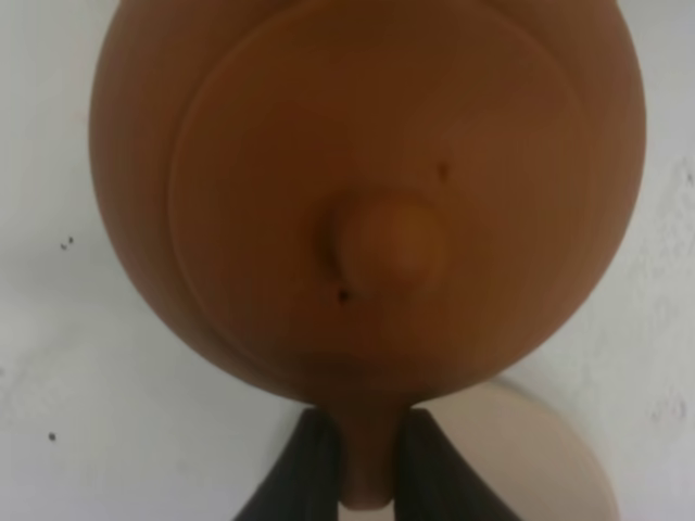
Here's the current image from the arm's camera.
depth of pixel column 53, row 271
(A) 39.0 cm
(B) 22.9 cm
(B) 22.9 cm
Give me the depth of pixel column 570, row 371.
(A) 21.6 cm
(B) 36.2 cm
(A) 21.6 cm
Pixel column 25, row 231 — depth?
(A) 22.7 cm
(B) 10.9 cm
(A) 22.7 cm
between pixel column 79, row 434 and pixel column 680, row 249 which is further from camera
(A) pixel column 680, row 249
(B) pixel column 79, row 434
(B) pixel column 79, row 434
